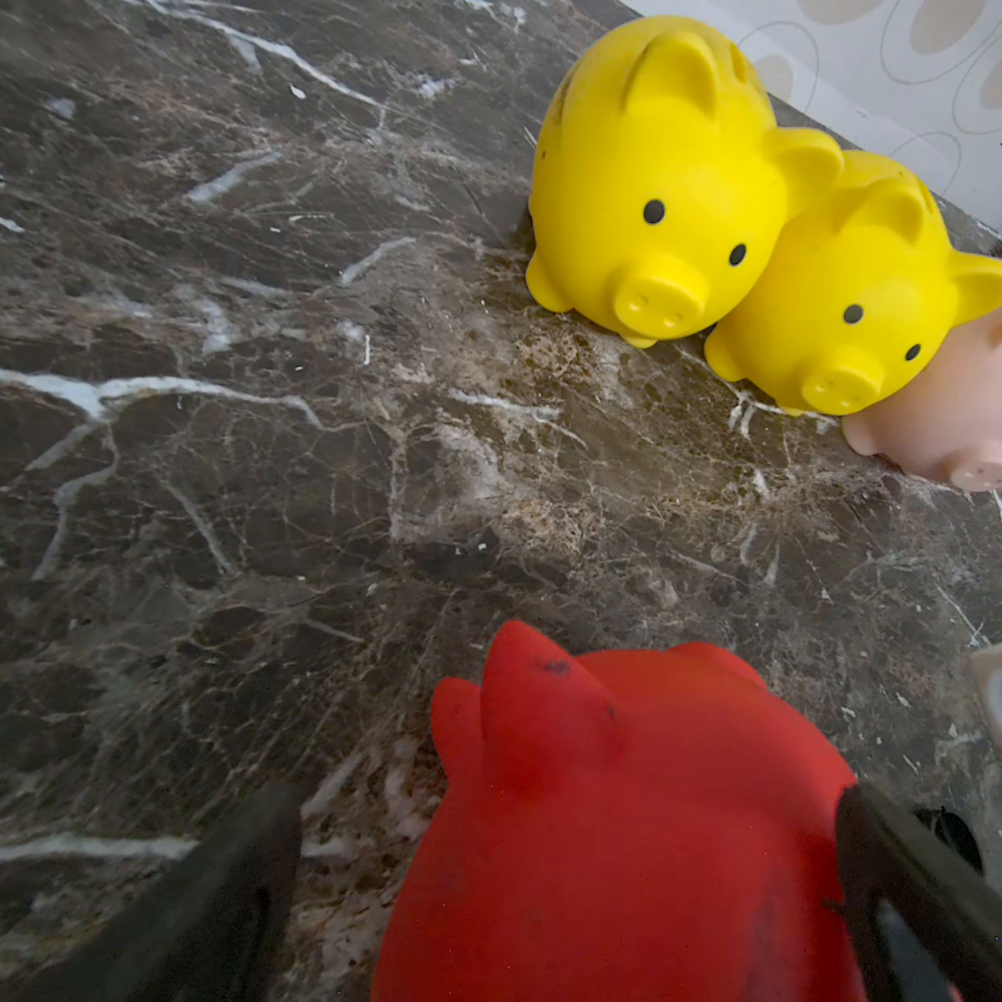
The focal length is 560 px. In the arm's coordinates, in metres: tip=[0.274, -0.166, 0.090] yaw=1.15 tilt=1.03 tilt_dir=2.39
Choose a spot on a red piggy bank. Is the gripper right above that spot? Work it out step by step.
Red piggy bank: pixel (695, 920)
Where the gripper would land: (426, 815)
Error right in the picture ≈ 0.013 m
Error up in the picture ≈ -0.013 m
Picture right, in the arm's axes = (cos(yaw), sin(yaw)) = (cos(1.15), sin(1.15)) = (0.408, 0.913)
Picture up, in the arm's axes = (-sin(yaw), cos(yaw)) = (-0.913, 0.408)
Move = error right × picture right + error up × picture up = 0.013 × (0.408, 0.913) + (-0.013) × (-0.913, 0.408) = (0.017, 0.007) m
New position = tip + move = (0.274, -0.166) + (0.017, 0.007) = (0.291, -0.159) m
Length of the move = √(0.017² + 0.007²) = 0.018 m
Lined up (within 0.02 m)? 0.018 < 0.02, so yes
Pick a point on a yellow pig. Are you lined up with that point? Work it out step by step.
Yellow pig: pixel (672, 179)
Where the gripper would land: (426, 815)
Error right in the picture ≈ 0.039 m
Error up in the picture ≈ 0.179 m
Picture right, in the arm's axes = (cos(yaw), sin(yaw)) = (cos(1.15), sin(1.15)) = (0.408, 0.913)
Picture up, in the arm's axes = (-sin(yaw), cos(yaw)) = (-0.913, 0.408)
Move = error right × picture right + error up × picture up = 0.039 × (0.408, 0.913) + 0.179 × (-0.913, 0.408) = (-0.148, 0.109) m
New position = tip + move = (0.274, -0.166) + (-0.148, 0.109) = (0.126, -0.057) m
Length of the move = √((-0.148)² + 0.109²) = 0.184 m
Lined up (within 0.02 m)? 0.184 ≥ 0.02, so no
